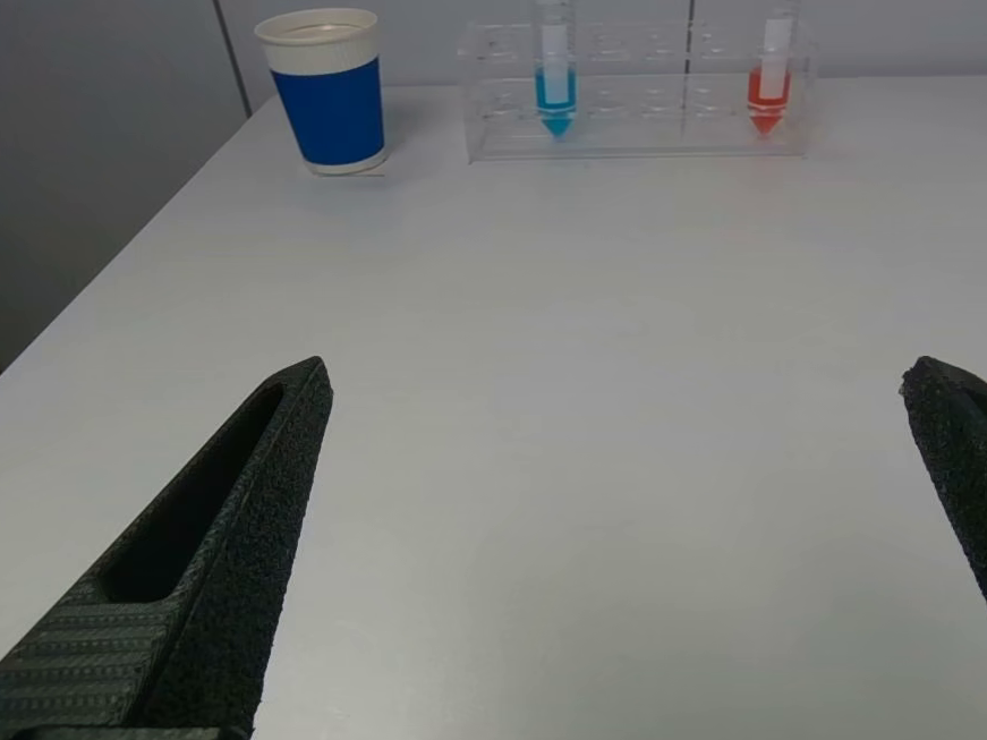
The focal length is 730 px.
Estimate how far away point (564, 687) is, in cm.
22.1
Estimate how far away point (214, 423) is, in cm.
31.5
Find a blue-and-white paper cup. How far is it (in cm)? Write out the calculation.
Position in the image: (298, 37)
Opposite edges: (280, 95), (381, 88)
Size in pixels = sqrt((381 - 280)^2 + (95 - 88)^2) = 101 px
Real size: about 6.6 cm
Distance = focal length * real size / size in pixels = 730 * 6.6 / 101 = 47.7 cm
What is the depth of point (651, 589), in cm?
24.6
